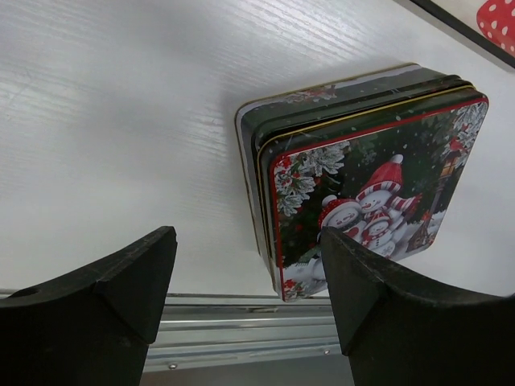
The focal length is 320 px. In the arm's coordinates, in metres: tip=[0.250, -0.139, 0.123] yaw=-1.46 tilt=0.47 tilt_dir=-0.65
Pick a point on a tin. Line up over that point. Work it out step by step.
Tin: at (362, 156)
Spot straight below the gripper: (202, 144)
Offset right in the picture ≈ 0.094 m
Offset up in the picture ≈ 0.006 m (measured parallel to the ground, though from here the point appears below the landing spot)
Picture right, in the arm's axes = (cos(yaw), sin(yaw)) = (cos(-1.46), sin(-1.46)) = (0.111, -0.994)
Picture up, in the arm's axes = (-sin(yaw), cos(yaw)) = (0.994, 0.111)
Move = offset right × picture right + offset up × picture up = 0.094 × (0.111, -0.994) + 0.006 × (0.994, 0.111) = (0.016, -0.093) m
New position = tip + move = (0.250, -0.139) + (0.016, -0.093) = (0.266, -0.232) m
Distance to move = √(0.016² + (-0.093)²) = 0.094 m
Lined up to begin with (within 0.02 m)? 0.094 ≥ 0.02, so no
